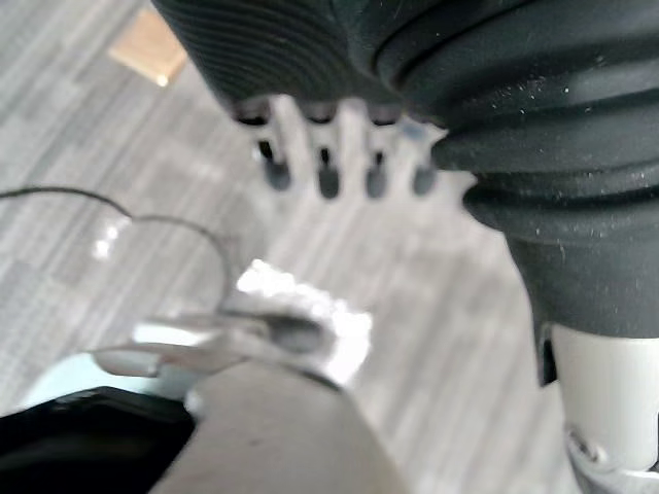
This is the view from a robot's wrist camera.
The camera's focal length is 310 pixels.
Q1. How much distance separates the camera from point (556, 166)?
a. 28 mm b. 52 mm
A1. b. 52 mm

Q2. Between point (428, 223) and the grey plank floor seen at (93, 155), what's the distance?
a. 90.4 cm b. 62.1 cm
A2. b. 62.1 cm

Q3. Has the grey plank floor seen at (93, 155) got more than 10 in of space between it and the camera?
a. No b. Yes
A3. b. Yes

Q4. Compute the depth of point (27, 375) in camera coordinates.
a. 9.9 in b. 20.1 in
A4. b. 20.1 in

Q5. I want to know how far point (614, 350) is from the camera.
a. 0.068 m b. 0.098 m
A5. a. 0.068 m

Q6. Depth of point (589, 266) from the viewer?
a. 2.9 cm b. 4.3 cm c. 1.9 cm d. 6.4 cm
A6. d. 6.4 cm

